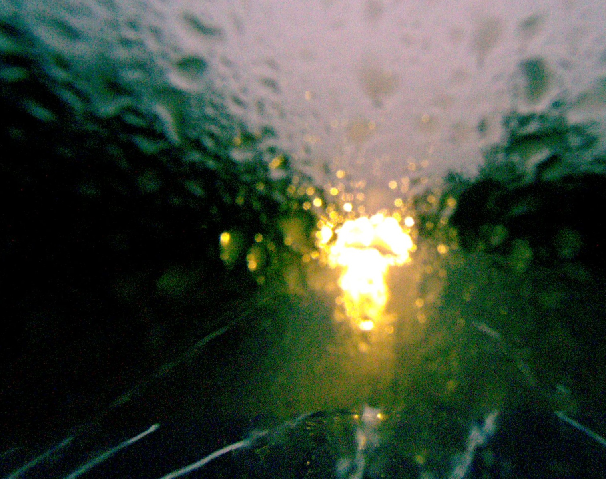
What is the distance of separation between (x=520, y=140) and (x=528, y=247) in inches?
597

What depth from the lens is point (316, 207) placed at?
167 ft

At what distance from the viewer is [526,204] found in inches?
925

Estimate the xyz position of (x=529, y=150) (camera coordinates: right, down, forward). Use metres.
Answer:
(19.15, -7.55, 27.96)

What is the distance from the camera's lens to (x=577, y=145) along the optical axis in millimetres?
27252

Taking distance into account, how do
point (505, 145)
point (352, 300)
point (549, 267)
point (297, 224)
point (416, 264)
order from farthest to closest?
point (297, 224) > point (505, 145) > point (416, 264) > point (549, 267) > point (352, 300)

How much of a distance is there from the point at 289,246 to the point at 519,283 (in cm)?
2731

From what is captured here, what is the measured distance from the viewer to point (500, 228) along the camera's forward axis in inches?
1001

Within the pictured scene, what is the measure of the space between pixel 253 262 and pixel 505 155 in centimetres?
2327

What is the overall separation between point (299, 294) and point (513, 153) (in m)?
26.4

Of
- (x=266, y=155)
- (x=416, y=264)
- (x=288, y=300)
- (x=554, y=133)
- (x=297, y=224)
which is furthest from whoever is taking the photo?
(x=266, y=155)

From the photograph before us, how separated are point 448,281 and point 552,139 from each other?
2783 cm

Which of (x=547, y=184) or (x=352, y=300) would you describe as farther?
(x=547, y=184)

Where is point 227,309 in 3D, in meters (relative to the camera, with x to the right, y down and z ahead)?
(-1.56, 1.49, 8.30)

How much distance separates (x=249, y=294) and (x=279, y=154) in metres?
56.8

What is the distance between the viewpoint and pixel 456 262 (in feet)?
45.8

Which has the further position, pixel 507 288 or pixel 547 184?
pixel 547 184

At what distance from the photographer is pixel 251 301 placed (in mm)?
8940

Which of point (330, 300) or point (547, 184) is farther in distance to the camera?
point (547, 184)

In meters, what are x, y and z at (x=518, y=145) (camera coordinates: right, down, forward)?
(17.92, -7.82, 27.65)

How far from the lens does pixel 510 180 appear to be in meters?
26.9

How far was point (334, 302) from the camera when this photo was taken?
25.8 ft

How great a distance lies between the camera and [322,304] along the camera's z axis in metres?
7.88
